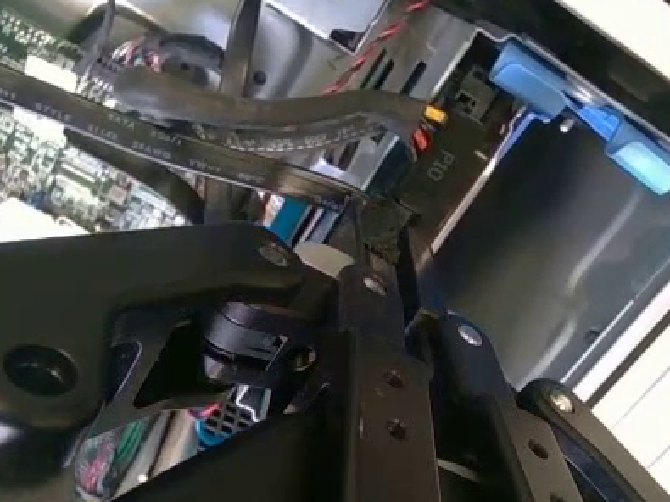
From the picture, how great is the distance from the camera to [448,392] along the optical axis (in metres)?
0.109

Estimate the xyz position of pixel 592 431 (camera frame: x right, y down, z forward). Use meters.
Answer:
(0.043, 0.030, 0.108)

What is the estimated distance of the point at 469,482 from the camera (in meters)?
0.089

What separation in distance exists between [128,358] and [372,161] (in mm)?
94

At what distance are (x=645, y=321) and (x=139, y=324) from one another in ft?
0.389

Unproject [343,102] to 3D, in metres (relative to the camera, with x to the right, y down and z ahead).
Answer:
(0.002, -0.032, 0.147)

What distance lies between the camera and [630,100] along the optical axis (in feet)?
0.475

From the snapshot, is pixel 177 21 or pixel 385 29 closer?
pixel 385 29

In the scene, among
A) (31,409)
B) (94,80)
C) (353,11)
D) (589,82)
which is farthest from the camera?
(94,80)

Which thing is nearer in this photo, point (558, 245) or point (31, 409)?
point (31, 409)

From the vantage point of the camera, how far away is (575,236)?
0.663ft

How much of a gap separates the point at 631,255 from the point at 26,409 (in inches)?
6.08

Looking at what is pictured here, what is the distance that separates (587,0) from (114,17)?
0.210m

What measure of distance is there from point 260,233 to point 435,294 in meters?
0.038

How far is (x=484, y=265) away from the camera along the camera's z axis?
24.3 centimetres

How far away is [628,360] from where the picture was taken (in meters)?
0.158

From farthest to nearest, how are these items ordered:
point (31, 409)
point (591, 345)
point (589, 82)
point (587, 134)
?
point (587, 134), point (591, 345), point (589, 82), point (31, 409)

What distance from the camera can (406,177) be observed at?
15.0 cm

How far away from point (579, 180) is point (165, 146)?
134 mm

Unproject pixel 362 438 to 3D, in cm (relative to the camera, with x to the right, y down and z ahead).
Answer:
(0.3, 2.2, 7.7)

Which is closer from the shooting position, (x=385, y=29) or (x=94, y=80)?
(x=385, y=29)

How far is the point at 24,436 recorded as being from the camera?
0.064m

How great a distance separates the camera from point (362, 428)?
79 millimetres
